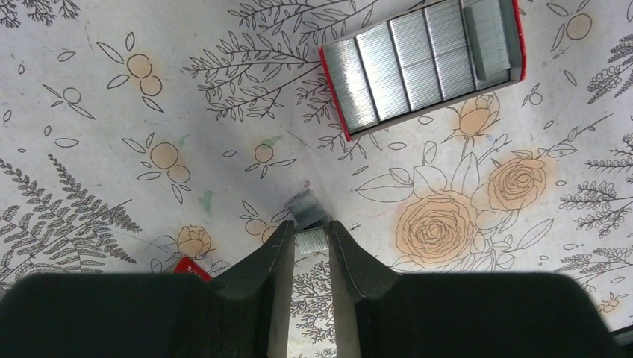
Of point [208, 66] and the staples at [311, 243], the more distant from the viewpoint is the staples at [311, 243].
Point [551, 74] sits thirteen centimetres from the camera.
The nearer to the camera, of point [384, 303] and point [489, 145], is point [384, 303].
